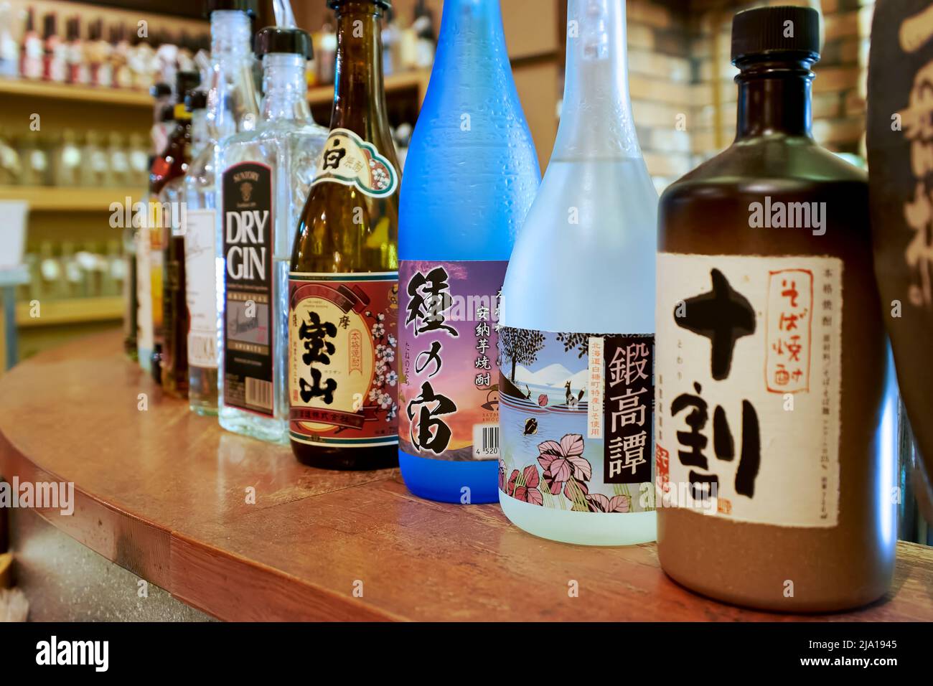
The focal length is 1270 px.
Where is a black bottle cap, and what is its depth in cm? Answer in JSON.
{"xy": [775, 31], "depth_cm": 48.5}
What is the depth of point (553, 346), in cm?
54.5
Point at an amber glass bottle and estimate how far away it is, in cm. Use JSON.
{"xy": [771, 353], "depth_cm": 47.9}
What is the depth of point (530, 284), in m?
0.568
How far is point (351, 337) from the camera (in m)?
0.660
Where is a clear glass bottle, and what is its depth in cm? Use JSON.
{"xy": [264, 239], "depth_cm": 73.9}
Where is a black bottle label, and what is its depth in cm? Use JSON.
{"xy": [249, 288], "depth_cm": 74.6}
